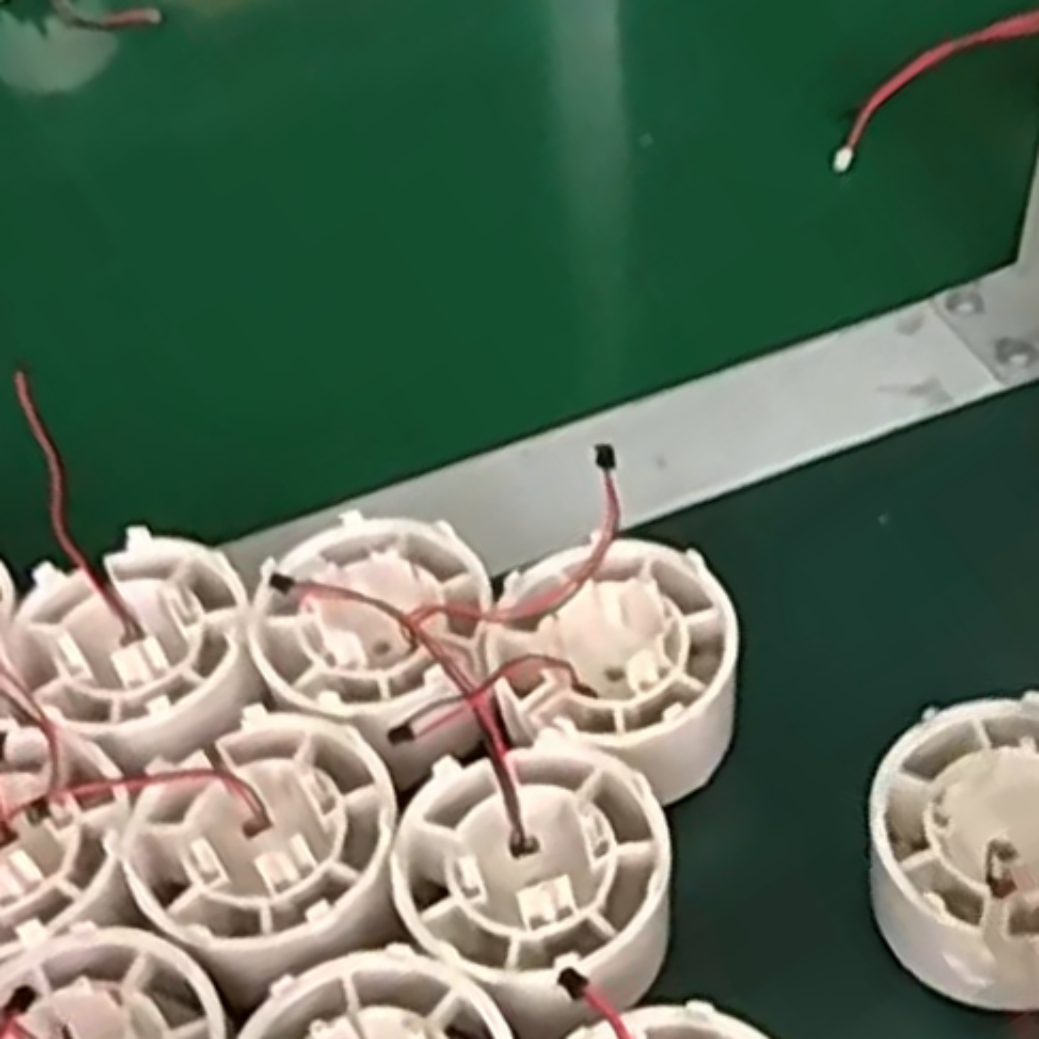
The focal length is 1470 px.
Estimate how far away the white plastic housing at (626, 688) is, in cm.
31.9
